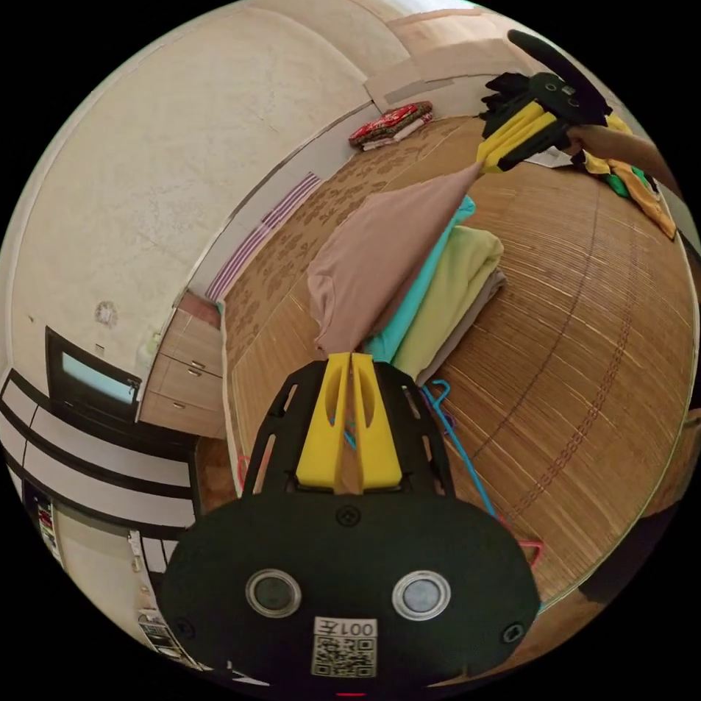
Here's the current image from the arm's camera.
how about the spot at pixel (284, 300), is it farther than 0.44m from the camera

Yes

